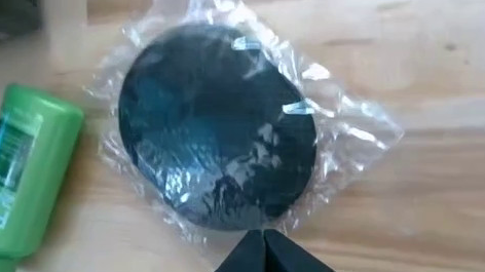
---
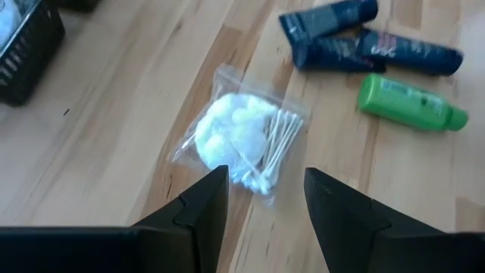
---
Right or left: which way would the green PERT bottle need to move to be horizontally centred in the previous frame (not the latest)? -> right
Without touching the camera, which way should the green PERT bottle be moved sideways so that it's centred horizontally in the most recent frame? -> left
